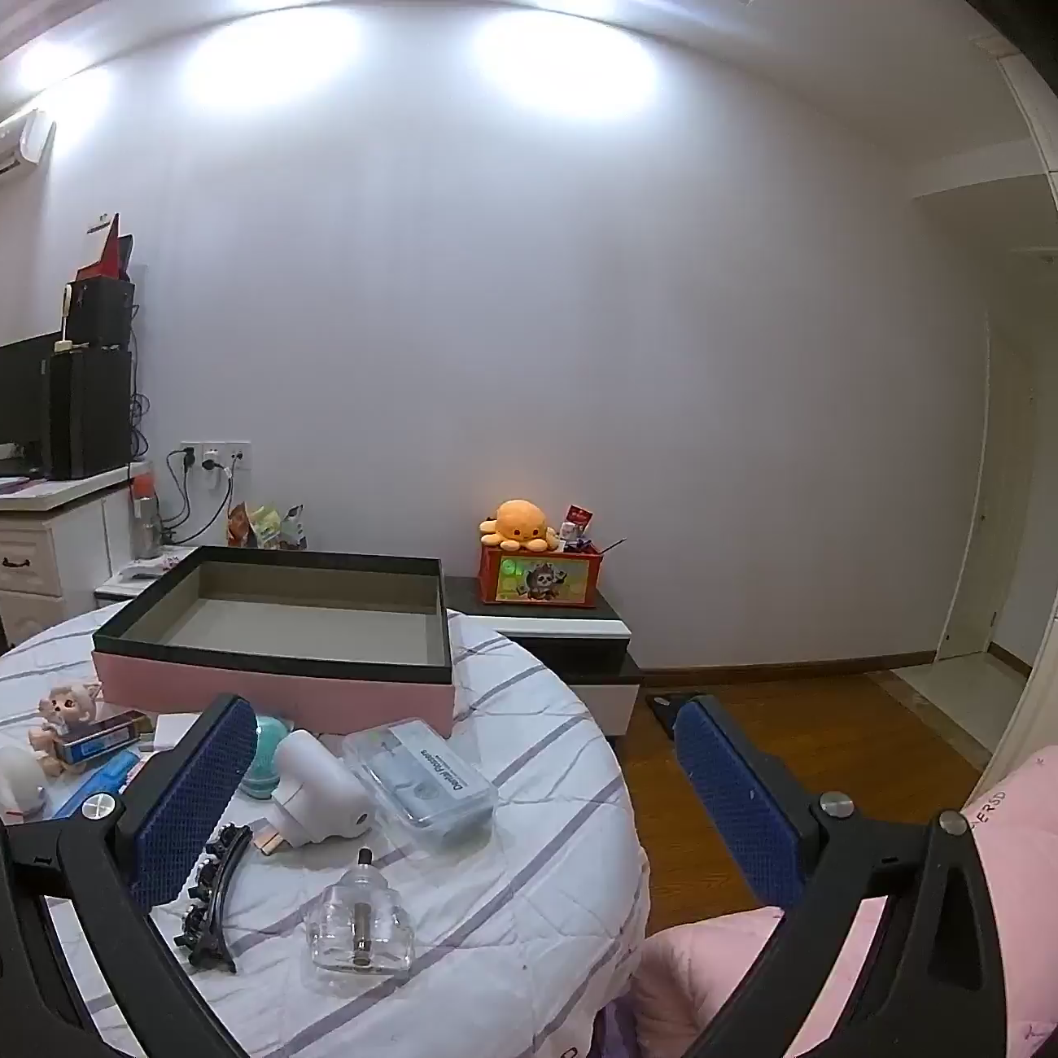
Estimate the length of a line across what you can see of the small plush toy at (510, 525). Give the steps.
True size ~ 18.6 cm
Opposite edges: (480, 525), (547, 525)
Size in the image = 547 - 480 = 67 px
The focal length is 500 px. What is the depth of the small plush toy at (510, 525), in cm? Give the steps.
Distance = focal length * true size / size in the image = 500 * 18.6 / 67 = 138.8 cm
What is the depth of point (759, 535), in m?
1.61
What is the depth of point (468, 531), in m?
1.54
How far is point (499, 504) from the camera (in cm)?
152.1
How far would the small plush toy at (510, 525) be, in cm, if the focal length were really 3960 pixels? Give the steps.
Distance = focal length * true size / size in the image = 3960 * 18.6 / 67 = 1099.3 cm
